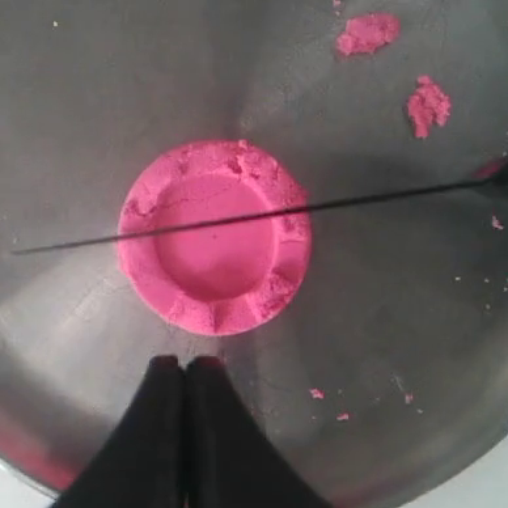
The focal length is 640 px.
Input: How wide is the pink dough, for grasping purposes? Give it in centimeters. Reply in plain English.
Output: In reality, the pink dough is 6 cm wide.
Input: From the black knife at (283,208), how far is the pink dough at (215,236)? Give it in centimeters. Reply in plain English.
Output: The vector from the black knife to the pink dough has a length of 2 cm.
